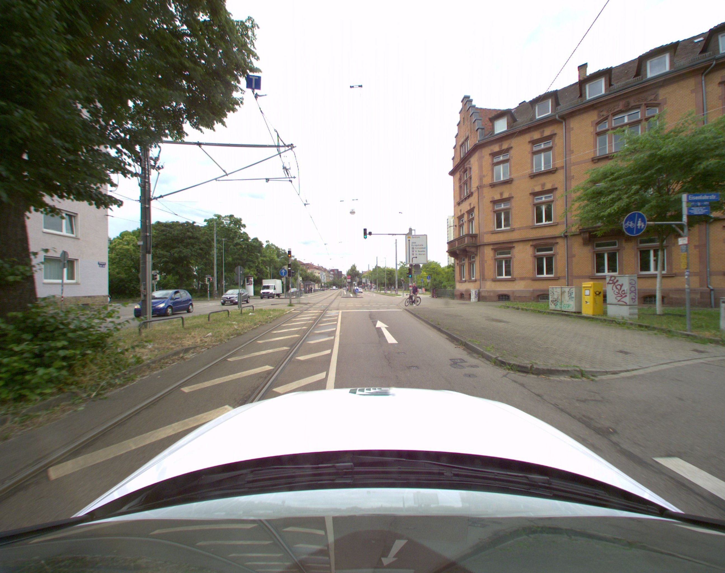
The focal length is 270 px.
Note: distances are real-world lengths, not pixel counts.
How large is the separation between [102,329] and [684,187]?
15.1 meters

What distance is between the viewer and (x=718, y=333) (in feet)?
21.4

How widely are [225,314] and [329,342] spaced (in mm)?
9482

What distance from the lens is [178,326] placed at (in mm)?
9659

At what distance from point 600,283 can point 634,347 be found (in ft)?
16.4

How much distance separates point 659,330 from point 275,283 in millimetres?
42744

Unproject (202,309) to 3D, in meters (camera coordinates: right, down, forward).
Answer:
(-12.67, 1.84, 20.86)

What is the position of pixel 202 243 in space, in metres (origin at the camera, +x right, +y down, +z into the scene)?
(-23.11, -5.65, 37.95)

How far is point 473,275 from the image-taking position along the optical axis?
23.7 metres

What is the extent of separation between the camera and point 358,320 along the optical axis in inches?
470

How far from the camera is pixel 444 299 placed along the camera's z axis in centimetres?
2719

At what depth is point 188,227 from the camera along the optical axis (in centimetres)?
3819

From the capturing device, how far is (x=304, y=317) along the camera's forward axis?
43.4 ft

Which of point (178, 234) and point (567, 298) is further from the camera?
point (178, 234)

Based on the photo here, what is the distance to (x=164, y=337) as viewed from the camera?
24.5 ft

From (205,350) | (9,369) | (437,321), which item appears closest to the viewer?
(9,369)

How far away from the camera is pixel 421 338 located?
25.2 feet

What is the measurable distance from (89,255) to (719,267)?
122ft

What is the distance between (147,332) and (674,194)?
632 inches

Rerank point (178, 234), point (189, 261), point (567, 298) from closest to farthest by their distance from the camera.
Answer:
point (567, 298) < point (178, 234) < point (189, 261)

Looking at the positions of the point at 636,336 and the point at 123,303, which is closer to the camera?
the point at 123,303

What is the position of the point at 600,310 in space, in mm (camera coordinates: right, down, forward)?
(9529, 1041, 11081)

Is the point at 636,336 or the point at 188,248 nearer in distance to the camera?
the point at 636,336
